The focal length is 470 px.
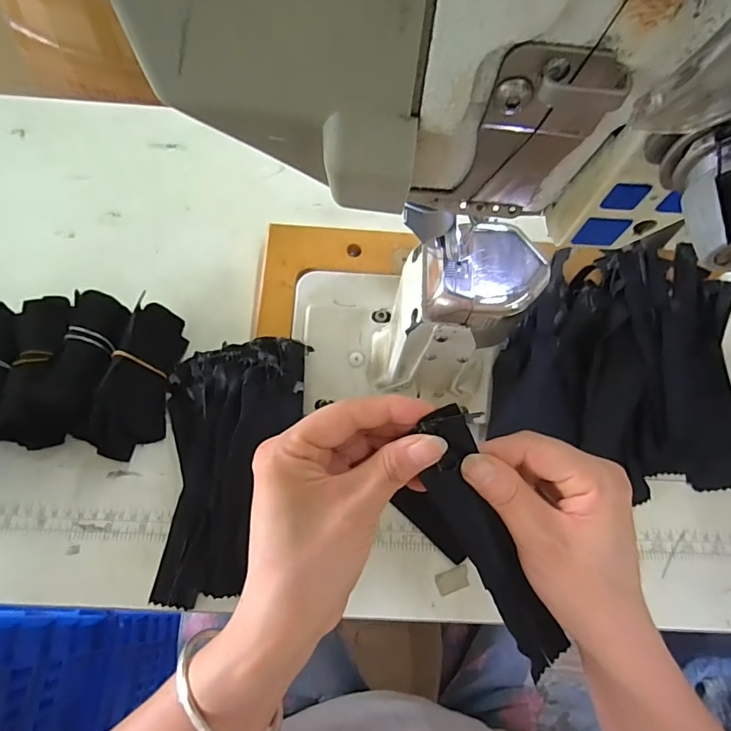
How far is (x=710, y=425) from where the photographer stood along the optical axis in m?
0.378

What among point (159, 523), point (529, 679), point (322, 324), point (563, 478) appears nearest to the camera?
point (563, 478)

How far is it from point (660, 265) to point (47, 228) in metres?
0.601

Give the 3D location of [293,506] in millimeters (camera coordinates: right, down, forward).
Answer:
(-33, 66, 214)

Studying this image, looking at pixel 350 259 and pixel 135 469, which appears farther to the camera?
pixel 350 259

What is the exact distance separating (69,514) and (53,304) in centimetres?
18.3

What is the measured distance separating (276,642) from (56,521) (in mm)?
270

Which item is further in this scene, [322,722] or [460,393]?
[322,722]

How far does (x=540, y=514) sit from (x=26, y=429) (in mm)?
396

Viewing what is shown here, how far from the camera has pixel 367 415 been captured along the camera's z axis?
226 mm

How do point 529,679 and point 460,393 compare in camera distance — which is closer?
point 460,393

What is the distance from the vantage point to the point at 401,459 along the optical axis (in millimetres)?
219

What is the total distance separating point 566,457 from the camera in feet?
0.720

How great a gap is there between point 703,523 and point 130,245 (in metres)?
0.595

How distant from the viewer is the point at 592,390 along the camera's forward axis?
391 millimetres

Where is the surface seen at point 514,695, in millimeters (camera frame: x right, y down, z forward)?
(157, 349, 470)

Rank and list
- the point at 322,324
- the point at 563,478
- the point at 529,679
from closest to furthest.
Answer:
1. the point at 563,478
2. the point at 322,324
3. the point at 529,679

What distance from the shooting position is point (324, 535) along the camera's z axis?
0.207 metres

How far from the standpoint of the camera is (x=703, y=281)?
15.62 inches

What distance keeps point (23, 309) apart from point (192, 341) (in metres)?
0.145

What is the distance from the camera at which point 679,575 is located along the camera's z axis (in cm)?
35.8

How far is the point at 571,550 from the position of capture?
0.213 meters

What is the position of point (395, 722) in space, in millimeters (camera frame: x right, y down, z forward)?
(29, 340, 424)
